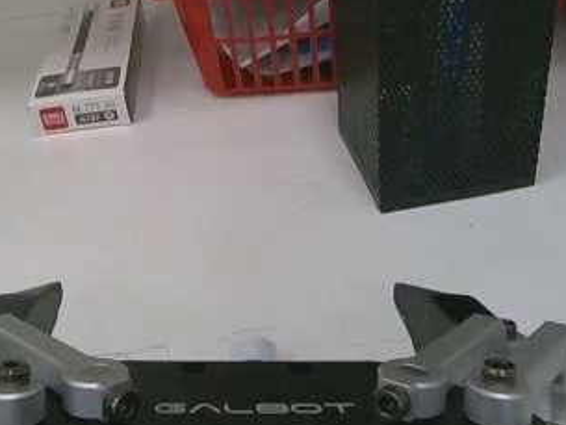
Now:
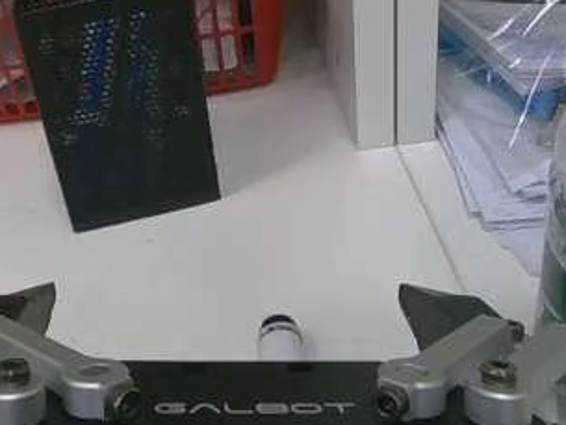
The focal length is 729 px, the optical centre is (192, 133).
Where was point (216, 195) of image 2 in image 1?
[531, 180]
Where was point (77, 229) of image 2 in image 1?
[382, 209]
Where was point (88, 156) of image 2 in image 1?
[412, 134]
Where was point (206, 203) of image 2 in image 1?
[521, 188]
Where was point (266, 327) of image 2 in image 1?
out of view
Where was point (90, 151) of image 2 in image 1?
[415, 128]
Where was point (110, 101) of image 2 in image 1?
[449, 76]
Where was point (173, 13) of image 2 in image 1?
out of view
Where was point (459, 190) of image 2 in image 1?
out of view
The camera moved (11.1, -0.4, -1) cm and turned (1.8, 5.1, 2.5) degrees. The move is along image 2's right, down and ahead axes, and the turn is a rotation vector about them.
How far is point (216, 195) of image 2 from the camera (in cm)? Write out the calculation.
Match in image 1: (531, 180)
Lens distortion: small
With the camera's turn undone = (531, 180) rotated by (-1.8, -5.1, -2.5) degrees = (458, 188)
Parallax in x = 458 - 216 = 242 px
Pixels from centre = 458 - 192 = 266 px
Depth = (focal length * move right - pixels from centre * move ahead) / parallax = (729 * 11.1 - 266 * (-1)) / 242 = (8091.9 - (-266)) / 242 = 8357.9 / 242 = 34.5 cm
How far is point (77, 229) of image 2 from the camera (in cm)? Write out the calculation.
Match in image 1: (382, 209)
Lens distortion: small
With the camera's turn undone = (382, 209) rotated by (-1.8, -5.1, -2.5) degrees = (318, 224)
Parallax in x = 318 - 77 = 241 px
Pixels from centre = 318 - 192 = 126 px
Depth = (focal length * move right - pixels from centre * move ahead) / parallax = (729 * 11.1 - 126 * (-1)) / 241 = (8091.9 - (-126)) / 241 = 8217.9 / 241 = 34.1 cm
